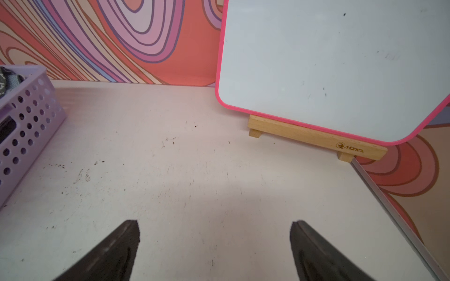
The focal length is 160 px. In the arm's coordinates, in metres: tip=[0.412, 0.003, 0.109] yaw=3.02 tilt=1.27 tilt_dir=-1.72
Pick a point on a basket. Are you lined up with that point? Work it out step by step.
Basket: pixel (31, 111)
Going straight down, the gripper lands at: (210, 266)
Error right in the image ≈ -0.253 m
Error up in the image ≈ 0.145 m
Image right, in the arm's axes = (cos(yaw), sin(yaw)) = (cos(3.02), sin(3.02)) = (-0.993, 0.121)
Image up, in the arm's axes = (-sin(yaw), cos(yaw)) = (-0.121, -0.993)
Move = error right * image right + error up * image up = -0.253 * (-0.993, 0.121) + 0.145 * (-0.121, -0.993) = (0.234, -0.175) m
Goal = tip + move = (0.412, 0.003) + (0.234, -0.175) = (0.646, -0.172) m
Distance to move = sqrt(0.234^2 + (-0.175)^2) = 0.292 m
Lined up (within 0.02 m)? 0.292 >= 0.02, so no
